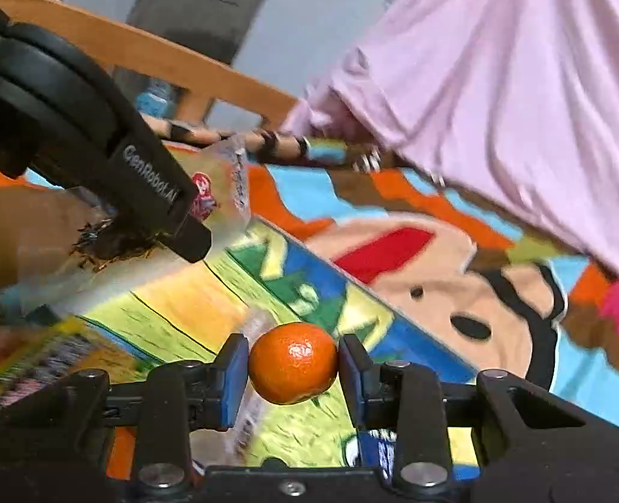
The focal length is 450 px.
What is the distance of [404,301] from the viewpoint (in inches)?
17.28

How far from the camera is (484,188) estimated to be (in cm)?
67.1

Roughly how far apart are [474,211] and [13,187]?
543 millimetres

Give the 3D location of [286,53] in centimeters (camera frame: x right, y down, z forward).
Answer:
(-6.8, -59.7, 126.7)

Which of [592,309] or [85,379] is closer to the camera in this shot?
[85,379]

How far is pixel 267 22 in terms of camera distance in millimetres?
1319

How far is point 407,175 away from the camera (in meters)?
0.650

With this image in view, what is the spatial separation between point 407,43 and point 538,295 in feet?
1.849

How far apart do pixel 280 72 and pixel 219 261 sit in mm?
1016

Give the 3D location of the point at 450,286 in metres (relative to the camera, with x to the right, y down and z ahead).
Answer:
(0.147, 0.037, 0.453)

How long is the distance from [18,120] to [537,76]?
0.838 metres

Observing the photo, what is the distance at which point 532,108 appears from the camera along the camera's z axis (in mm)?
690

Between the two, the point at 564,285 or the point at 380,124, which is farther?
the point at 380,124

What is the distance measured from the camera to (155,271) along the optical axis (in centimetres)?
35.5

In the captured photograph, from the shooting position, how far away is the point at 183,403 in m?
0.082

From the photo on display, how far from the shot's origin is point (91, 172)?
0.093 m

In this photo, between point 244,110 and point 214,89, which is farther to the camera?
point 244,110
